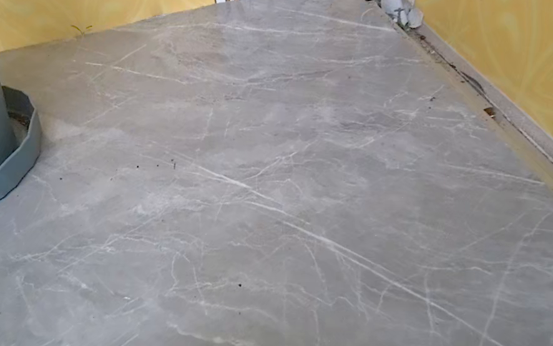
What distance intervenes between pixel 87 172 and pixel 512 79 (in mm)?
323

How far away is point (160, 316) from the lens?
0.637 feet

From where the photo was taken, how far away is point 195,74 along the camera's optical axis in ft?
1.163

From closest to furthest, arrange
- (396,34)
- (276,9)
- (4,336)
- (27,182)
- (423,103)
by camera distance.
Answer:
(4,336) → (27,182) → (423,103) → (396,34) → (276,9)

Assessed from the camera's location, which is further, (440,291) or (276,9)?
(276,9)

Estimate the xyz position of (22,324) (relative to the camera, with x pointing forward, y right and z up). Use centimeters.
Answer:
(18.8, -12.8, -7.1)

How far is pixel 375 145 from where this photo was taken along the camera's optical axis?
28.6 centimetres

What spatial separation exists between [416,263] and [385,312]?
0.032m

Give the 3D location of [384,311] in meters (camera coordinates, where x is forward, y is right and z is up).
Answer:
(0.201, 0.047, -0.060)

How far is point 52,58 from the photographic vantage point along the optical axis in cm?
38.7

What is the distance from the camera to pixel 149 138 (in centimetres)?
29.2

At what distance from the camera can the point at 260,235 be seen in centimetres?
23.1

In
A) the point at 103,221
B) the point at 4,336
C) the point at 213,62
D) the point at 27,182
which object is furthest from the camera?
the point at 213,62

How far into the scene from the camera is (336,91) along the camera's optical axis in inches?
12.95

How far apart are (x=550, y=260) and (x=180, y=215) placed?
18.4cm

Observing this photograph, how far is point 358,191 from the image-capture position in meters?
0.256

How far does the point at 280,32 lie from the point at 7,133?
24.8cm

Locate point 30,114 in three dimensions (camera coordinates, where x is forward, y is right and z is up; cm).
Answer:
(28.5, -18.0, 4.0)

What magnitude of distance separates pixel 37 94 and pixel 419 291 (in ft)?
1.058

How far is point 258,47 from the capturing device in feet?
1.252

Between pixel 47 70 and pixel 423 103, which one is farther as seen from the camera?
pixel 47 70

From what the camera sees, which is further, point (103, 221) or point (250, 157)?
point (250, 157)

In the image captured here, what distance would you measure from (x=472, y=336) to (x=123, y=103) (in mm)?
269
